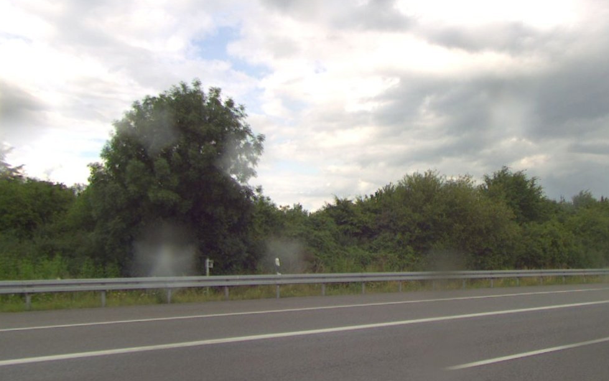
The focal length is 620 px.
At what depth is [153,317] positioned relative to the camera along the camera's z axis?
1338 centimetres

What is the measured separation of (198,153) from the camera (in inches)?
1027

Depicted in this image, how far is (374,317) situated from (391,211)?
1164 inches

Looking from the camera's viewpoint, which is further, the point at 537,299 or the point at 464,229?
the point at 464,229

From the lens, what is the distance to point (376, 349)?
9116 mm

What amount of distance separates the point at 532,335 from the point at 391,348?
10.3 ft

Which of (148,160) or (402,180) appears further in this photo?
(402,180)

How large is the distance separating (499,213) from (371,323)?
3307 cm

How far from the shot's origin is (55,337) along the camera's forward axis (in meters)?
10.1

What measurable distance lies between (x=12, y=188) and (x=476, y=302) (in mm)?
27162

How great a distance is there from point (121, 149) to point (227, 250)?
6.84m

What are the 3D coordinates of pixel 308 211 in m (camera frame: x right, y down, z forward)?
(0.34, 1.52, 46.89)

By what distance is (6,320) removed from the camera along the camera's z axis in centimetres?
1271

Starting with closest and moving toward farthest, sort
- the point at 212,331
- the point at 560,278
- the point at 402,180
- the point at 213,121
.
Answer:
the point at 212,331 < the point at 213,121 < the point at 560,278 < the point at 402,180

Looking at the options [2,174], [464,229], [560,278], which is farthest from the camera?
[464,229]

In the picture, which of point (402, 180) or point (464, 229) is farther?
point (402, 180)

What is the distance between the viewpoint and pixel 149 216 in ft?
89.1

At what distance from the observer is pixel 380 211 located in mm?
44031

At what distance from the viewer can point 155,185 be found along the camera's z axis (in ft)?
85.5

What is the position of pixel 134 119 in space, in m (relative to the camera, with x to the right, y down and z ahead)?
(-7.49, -2.96, 27.77)

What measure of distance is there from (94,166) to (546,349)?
24.6 meters

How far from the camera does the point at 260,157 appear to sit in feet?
91.7

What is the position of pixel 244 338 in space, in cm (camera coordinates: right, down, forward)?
(-100, 237, 1014)
